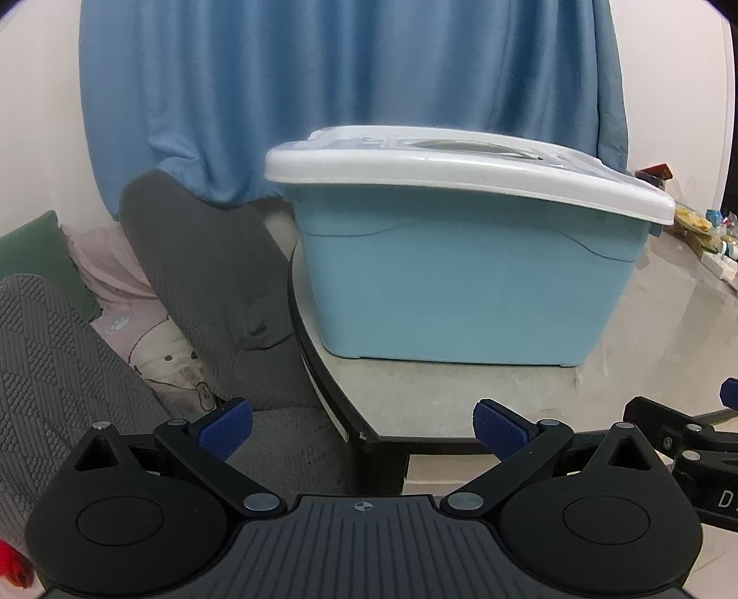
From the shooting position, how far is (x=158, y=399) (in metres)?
0.583

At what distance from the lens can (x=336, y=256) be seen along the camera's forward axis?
245mm

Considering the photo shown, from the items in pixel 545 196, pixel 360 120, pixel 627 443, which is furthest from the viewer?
pixel 360 120

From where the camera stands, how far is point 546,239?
20.8 centimetres

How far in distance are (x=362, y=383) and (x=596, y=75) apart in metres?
0.956

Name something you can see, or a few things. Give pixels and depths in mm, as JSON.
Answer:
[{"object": "light blue storage box", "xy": [452, 295], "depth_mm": 252}, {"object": "closed white lid", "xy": [461, 171], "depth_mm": 183}]

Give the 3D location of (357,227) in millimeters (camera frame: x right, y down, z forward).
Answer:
(-3, -63, 226)

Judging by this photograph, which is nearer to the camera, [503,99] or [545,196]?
[545,196]

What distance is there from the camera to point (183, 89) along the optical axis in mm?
637

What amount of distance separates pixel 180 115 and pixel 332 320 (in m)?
0.783

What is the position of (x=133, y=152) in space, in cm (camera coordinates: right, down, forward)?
(-63.1, -46.8, 71.6)

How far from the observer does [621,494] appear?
0.169ft

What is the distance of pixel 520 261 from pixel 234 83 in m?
0.839

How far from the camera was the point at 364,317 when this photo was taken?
0.917 ft

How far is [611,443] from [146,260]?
725 mm

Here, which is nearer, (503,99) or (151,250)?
(151,250)

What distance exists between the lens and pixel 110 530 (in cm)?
4.2

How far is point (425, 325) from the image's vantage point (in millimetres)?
275
